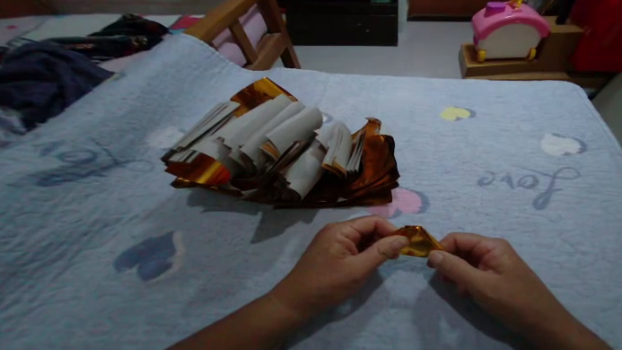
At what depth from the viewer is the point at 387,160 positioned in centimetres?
33.1

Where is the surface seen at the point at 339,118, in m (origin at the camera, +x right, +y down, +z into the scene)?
(0.048, -0.128, 0.475)

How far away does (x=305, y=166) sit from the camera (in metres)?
0.314

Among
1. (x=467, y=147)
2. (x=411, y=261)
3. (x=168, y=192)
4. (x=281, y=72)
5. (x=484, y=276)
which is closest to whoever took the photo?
(x=484, y=276)

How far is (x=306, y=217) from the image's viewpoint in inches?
14.60

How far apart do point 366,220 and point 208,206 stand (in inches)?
8.94

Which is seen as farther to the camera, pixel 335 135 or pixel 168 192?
pixel 168 192

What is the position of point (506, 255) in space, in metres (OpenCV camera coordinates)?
(0.162, 0.093, 0.211)

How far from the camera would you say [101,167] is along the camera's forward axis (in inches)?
17.74

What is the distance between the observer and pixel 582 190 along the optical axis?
0.293m

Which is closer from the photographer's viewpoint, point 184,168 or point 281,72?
point 184,168

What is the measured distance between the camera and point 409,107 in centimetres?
45.6

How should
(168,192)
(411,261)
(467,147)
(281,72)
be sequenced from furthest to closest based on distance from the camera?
(281,72), (168,192), (467,147), (411,261)

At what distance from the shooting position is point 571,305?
235 mm

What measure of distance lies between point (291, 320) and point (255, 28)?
1.001 meters

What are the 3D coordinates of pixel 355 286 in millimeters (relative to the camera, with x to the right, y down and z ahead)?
(39, 123, 248)

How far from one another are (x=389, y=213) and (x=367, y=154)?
11.4cm

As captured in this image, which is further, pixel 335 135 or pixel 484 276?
pixel 335 135

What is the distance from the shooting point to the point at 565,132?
1.141 feet

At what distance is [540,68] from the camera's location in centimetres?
77.5

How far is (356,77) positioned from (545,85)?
0.383 meters

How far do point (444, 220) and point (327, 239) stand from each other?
6.10 inches

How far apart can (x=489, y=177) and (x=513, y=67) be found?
84.3cm
